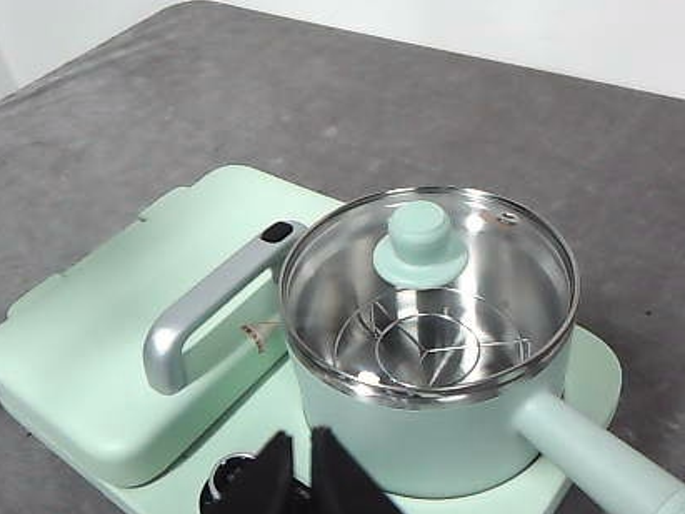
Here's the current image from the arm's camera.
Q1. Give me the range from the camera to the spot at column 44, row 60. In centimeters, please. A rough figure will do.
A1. 147

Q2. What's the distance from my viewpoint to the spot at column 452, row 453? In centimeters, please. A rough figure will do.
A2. 38

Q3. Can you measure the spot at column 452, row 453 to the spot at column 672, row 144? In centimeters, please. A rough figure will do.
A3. 46

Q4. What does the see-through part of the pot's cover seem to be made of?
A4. It seems to be made of clear glass.

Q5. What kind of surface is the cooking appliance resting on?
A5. It rests on a dark grey, slightly mottled tabletop.

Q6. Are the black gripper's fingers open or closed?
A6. Nearly closed, with a narrow gap

